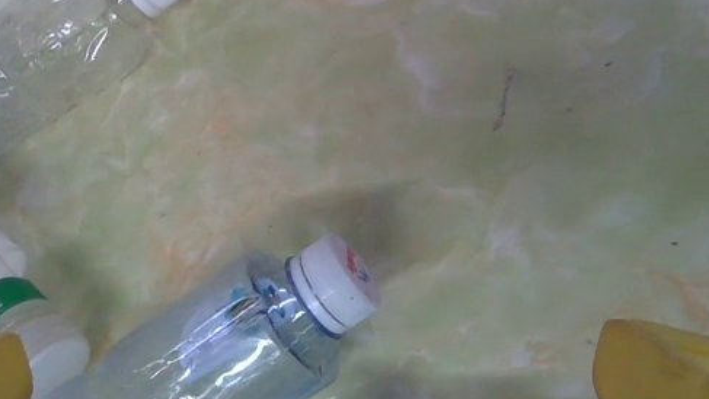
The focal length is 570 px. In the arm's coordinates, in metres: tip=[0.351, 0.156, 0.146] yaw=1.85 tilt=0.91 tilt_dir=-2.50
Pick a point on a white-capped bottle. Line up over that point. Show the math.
White-capped bottle: pixel (194, 351)
Going straight down, the gripper lands at: (467, 360)
Gap right in the picture ≈ -0.081 m
Gap up in the picture ≈ 0.005 m
Picture right, in the arm's axes = (cos(yaw), sin(yaw)) = (cos(1.85), sin(1.85)) = (-0.276, 0.961)
Picture up, in the arm's axes = (-sin(yaw), cos(yaw)) = (-0.961, -0.276)
Move = gap right · picture right + gap up · picture up = -0.081 · (-0.276, 0.961) + 0.005 · (-0.961, -0.276) = (0.018, -0.079) m
Target = tip + move = (0.351, 0.156) + (0.018, -0.079) = (0.369, 0.077) m
Length of the move = √(0.018² + (-0.079)²) = 0.081 m
Already lined up (within 0.02 m)? 0.081 ≥ 0.02, so no
